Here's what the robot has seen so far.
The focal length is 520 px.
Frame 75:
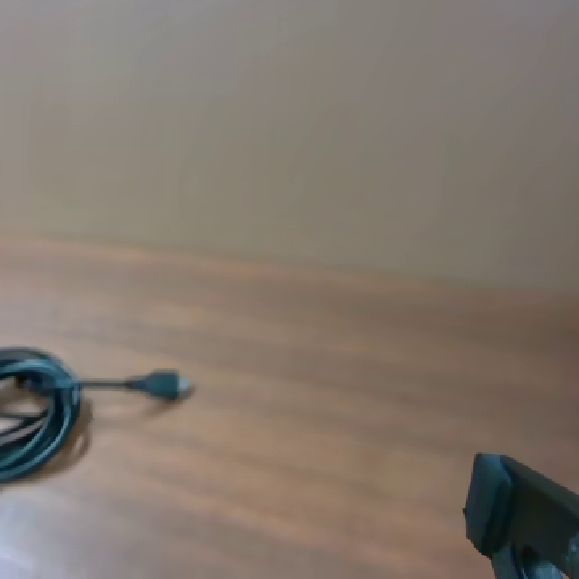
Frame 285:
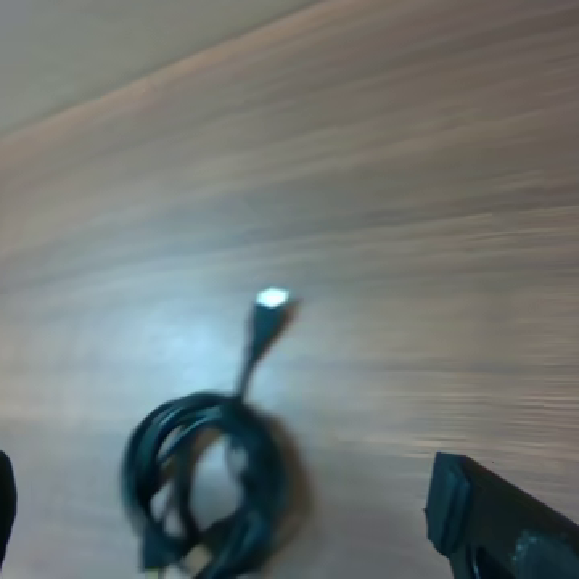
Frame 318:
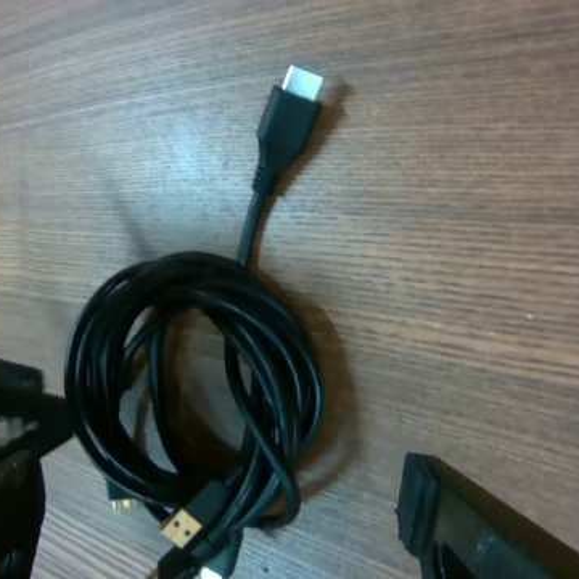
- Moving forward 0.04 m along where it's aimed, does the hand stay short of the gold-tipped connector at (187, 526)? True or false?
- true
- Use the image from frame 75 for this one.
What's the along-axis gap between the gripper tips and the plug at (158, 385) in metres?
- about 0.272 m
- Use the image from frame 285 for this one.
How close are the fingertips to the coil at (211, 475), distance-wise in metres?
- about 0.296 m
